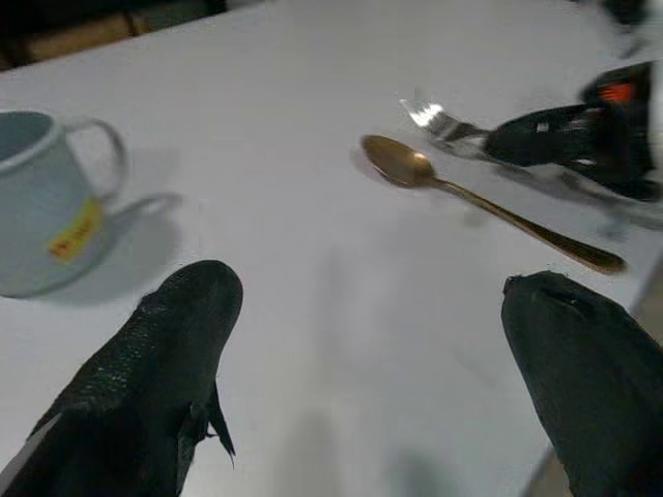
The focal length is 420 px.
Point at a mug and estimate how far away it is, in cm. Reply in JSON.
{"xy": [54, 227], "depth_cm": 22.1}
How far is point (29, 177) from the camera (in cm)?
20.1
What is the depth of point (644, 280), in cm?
22.3
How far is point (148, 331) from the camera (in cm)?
6.7
